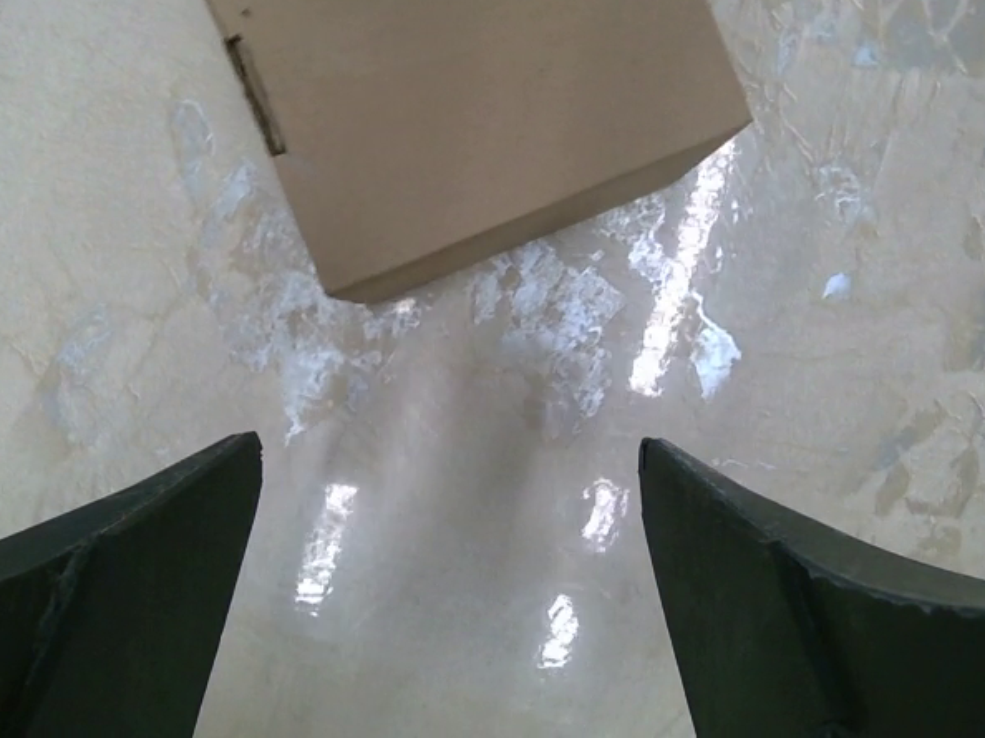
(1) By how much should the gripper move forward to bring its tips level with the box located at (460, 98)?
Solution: 0.064 m
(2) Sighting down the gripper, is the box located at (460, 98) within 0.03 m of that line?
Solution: No
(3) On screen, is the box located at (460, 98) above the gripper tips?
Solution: Yes
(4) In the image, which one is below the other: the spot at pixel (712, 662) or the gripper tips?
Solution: The spot at pixel (712, 662)
